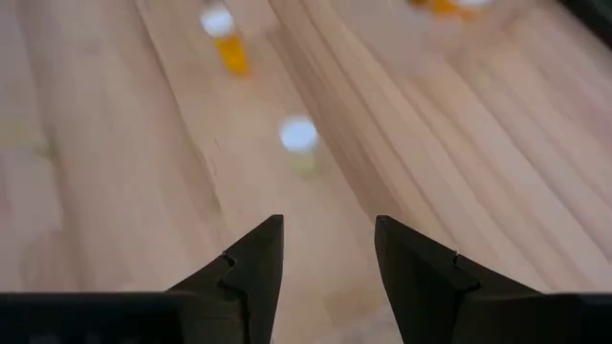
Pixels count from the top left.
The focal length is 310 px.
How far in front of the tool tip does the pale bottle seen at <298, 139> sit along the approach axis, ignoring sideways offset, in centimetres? 11.8 centimetres
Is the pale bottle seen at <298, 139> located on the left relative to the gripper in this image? yes
